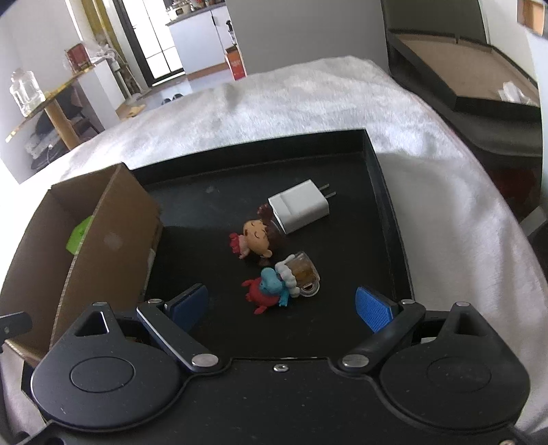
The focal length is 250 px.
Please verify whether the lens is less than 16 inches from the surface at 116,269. yes
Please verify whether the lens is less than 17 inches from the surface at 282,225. yes
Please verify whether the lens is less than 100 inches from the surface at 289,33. yes
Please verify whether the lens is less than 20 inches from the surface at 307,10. no
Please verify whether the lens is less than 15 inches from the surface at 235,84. no
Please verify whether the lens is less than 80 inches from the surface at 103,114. yes
